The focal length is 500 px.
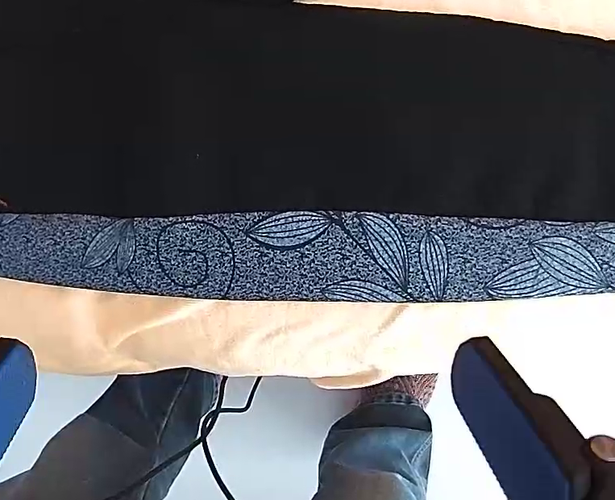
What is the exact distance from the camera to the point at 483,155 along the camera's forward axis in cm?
29.1

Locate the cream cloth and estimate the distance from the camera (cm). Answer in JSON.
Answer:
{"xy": [255, 337], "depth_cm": 35.2}

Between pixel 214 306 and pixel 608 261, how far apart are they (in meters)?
0.275

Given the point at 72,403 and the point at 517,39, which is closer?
the point at 517,39

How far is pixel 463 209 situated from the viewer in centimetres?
29.6

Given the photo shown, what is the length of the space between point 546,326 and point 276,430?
623 millimetres

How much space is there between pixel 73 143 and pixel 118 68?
6.2 centimetres

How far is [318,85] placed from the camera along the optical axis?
293 mm

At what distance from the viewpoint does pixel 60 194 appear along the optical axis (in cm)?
31.8

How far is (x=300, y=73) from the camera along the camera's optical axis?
29.2 cm

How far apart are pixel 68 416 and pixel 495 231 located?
893 millimetres

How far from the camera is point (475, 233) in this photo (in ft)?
0.972

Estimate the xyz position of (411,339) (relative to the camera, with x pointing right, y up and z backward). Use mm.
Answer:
(73, -63, -339)

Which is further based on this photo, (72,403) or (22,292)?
(72,403)

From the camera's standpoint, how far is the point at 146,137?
304mm

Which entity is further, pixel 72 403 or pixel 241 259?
pixel 72 403

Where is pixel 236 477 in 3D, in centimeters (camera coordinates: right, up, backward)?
(-12.1, -43.1, -85.9)

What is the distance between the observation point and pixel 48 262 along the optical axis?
1.066 ft
